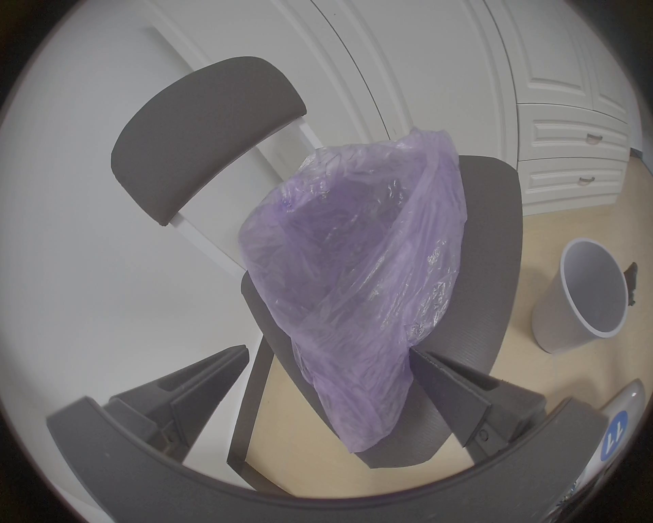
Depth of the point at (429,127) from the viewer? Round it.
From the lens, the point at (429,127) is about 0.36 meters away.
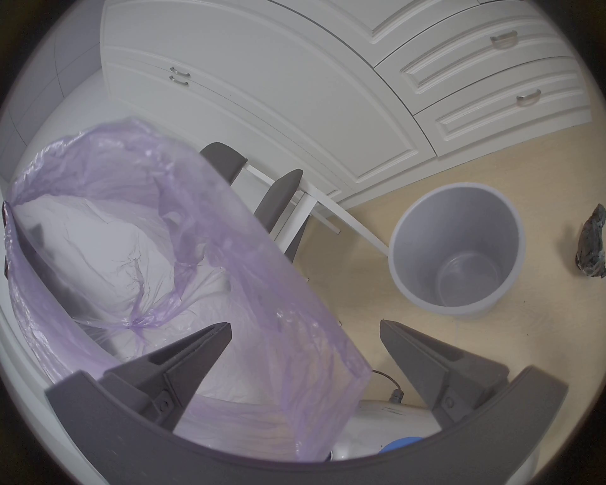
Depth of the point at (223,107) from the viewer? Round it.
From the lens, the point at (223,107) is about 0.51 meters away.
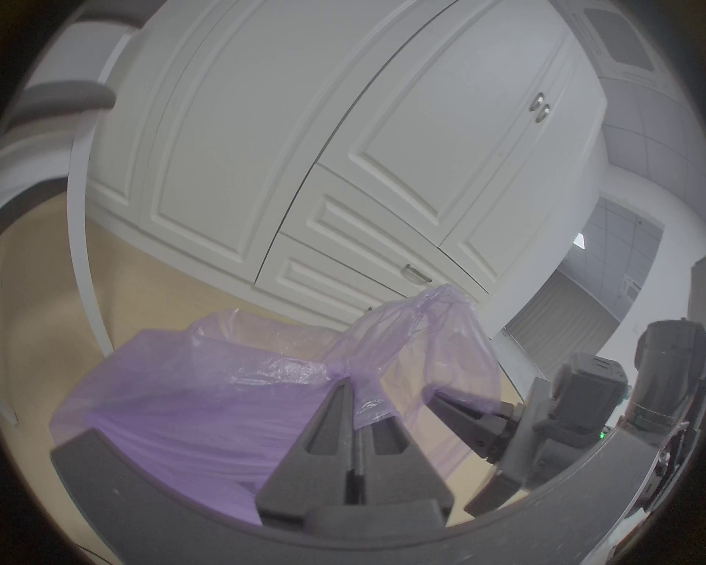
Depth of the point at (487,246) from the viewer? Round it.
From the lens, the point at (487,246) is about 0.55 meters away.
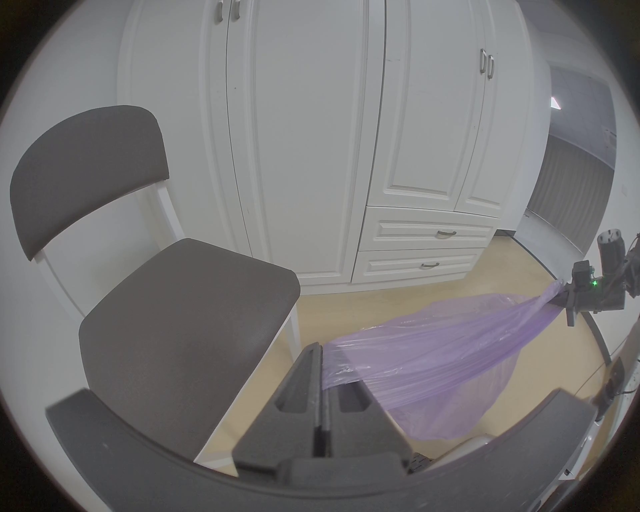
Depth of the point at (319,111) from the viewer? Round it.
From the lens, the point at (319,111) is about 0.36 meters away.
